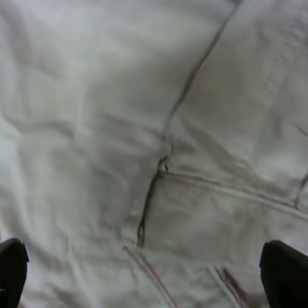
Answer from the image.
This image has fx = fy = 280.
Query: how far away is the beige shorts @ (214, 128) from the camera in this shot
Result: about 17.0 centimetres
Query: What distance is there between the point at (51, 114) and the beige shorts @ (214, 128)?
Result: about 10.5 centimetres
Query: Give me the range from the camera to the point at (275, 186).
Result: about 17.4 centimetres
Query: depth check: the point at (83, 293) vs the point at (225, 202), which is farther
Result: the point at (83, 293)
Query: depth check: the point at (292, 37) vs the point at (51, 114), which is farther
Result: the point at (51, 114)
